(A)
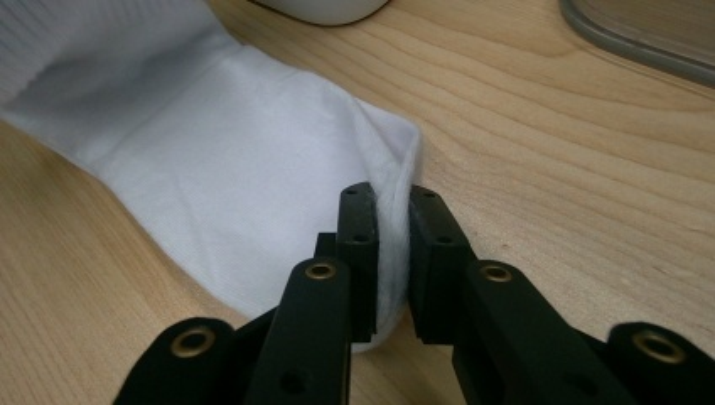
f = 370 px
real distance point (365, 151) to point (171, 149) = 0.081 m
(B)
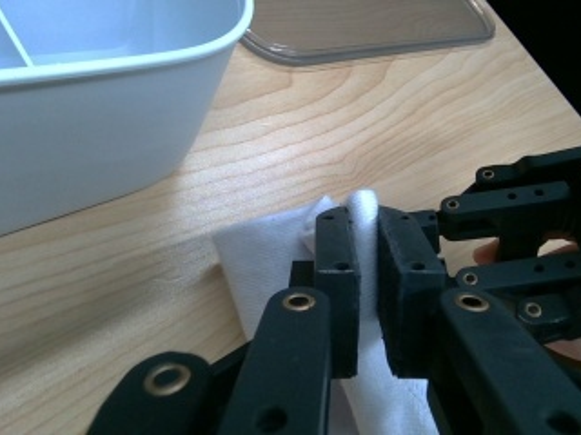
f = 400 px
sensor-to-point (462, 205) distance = 0.201 m
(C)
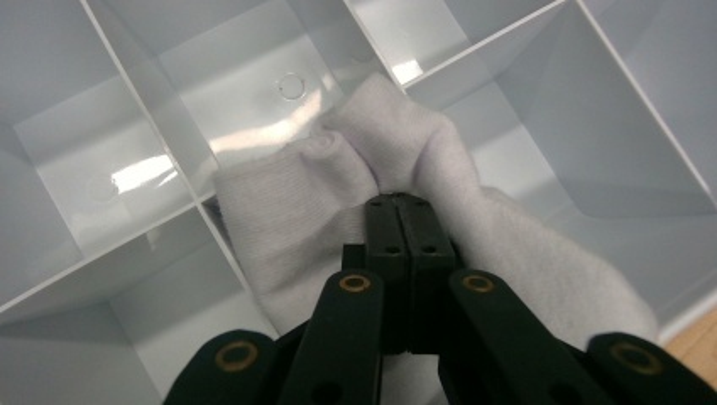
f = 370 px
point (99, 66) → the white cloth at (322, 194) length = 0.190 m
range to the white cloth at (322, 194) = 0.125 m
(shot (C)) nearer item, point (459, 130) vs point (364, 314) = Point (364, 314)
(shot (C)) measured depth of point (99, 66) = 0.219 m
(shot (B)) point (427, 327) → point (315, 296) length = 0.025 m
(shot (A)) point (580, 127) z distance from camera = 0.126 m
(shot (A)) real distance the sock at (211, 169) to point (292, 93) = 0.044 m
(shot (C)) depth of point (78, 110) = 0.228 m
